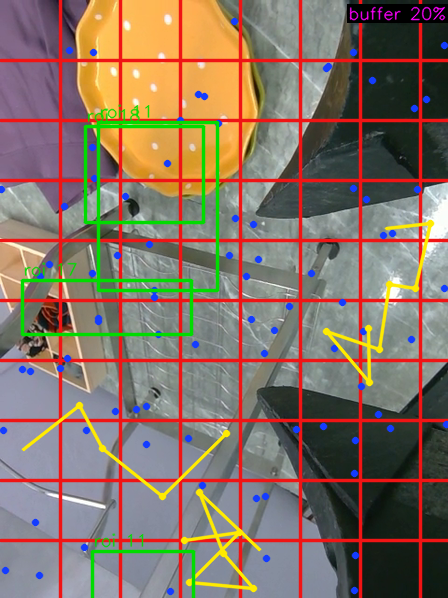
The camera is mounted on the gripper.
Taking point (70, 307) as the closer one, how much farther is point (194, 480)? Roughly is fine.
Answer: 0.16 metres
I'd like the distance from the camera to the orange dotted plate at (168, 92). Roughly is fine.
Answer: 0.36 metres
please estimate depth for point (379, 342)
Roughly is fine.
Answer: 0.44 metres
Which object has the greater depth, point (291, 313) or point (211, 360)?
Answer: point (211, 360)
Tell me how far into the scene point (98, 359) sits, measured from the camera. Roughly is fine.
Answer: 0.70 metres
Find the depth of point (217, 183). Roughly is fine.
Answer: 0.38 metres
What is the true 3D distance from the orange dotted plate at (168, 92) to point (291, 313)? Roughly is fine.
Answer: 0.24 metres
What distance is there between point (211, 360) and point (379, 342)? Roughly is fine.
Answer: 0.26 metres
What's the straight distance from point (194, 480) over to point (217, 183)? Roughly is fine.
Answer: 0.61 metres
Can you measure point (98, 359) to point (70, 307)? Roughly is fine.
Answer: 0.16 metres
